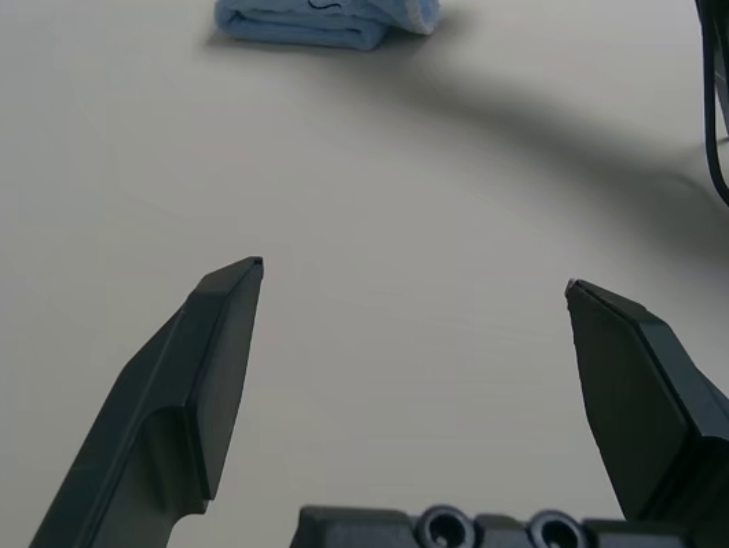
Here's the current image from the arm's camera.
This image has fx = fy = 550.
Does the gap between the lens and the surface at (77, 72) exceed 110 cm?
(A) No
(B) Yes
A
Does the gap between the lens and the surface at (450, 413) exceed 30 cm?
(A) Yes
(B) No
B
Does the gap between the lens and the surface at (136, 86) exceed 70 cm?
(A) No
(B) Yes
A
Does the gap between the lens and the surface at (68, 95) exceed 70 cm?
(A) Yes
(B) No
B
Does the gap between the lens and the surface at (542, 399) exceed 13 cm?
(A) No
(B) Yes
B
